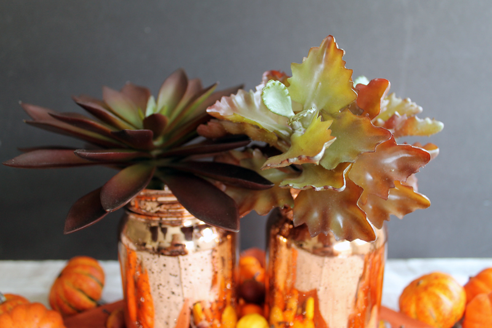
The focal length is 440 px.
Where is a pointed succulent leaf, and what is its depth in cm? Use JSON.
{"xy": [226, 173], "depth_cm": 30.9}
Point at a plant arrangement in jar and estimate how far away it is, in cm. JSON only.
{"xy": [326, 178], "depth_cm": 26.8}
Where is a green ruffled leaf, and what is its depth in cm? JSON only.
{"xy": [333, 213], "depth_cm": 28.4}
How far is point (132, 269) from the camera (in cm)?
33.6
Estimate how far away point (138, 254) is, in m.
0.329
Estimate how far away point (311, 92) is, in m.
0.284
